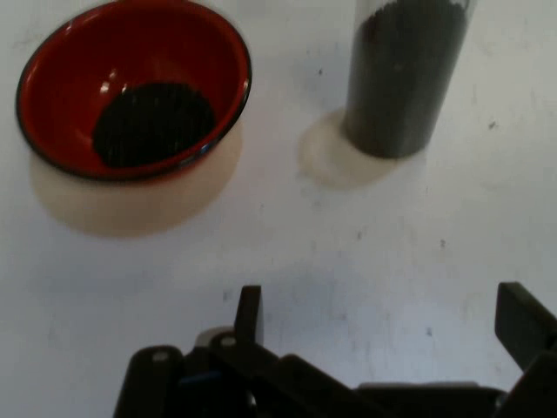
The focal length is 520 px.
Question: i need the depth for pixel (31,225)
In millimeters, please. No need to be exact.
Answer: roughly 373 mm

Question: Estimate depth: pixel (451,369). In millimeters, please. No need to be exact.
Answer: roughly 305 mm

Question: distance from camera to pixel (390,150)? In millimeters, please. No need to be exact.
Answer: roughly 368 mm

Question: Calculate the distance from pixel (438,183) to pixel (451,369). In millimeters, please. No need to be exact.
Answer: roughly 125 mm

